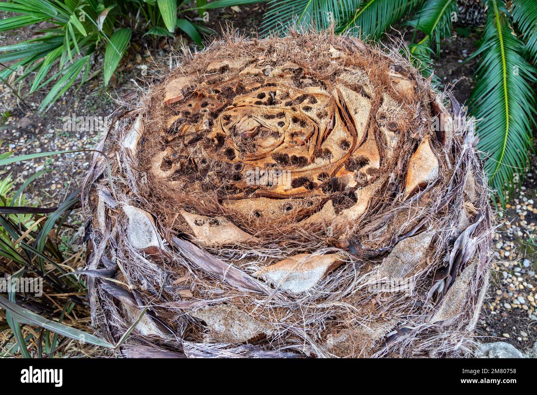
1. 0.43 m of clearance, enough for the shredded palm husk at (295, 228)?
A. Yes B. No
B. No
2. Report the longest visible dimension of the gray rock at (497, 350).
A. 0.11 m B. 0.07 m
A. 0.11 m
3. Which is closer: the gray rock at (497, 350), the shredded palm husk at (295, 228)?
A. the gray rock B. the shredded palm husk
B. the shredded palm husk
